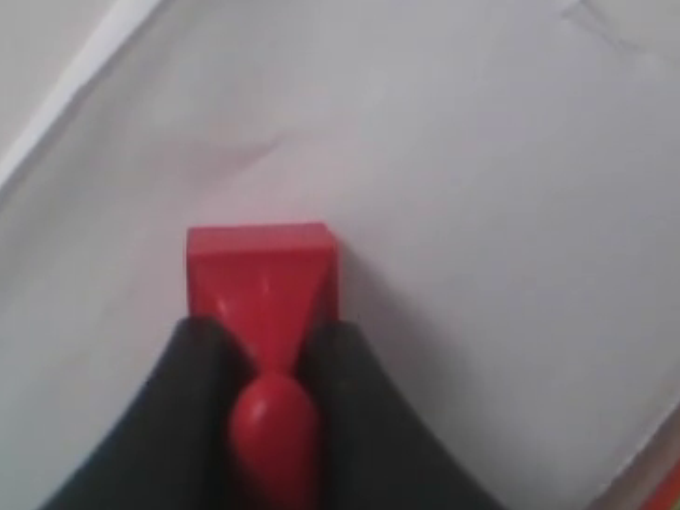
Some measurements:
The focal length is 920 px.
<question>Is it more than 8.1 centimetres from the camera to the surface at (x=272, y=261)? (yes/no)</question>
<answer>yes</answer>
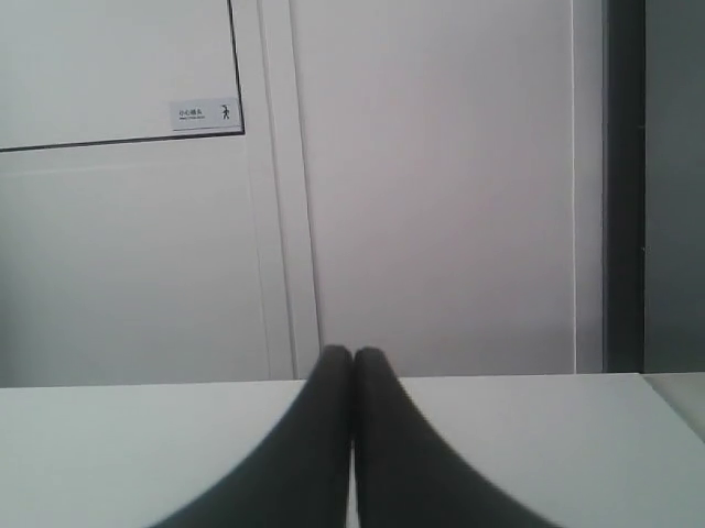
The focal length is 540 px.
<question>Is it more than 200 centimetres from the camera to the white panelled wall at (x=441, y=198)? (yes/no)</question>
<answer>no</answer>
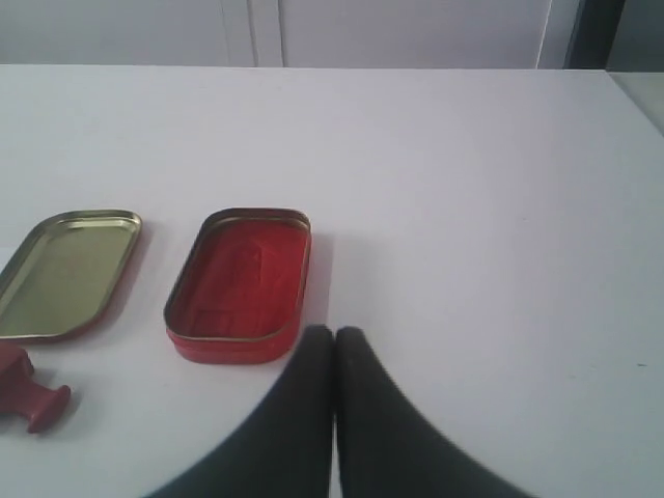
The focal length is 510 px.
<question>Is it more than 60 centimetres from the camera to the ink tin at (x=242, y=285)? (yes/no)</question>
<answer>no</answer>
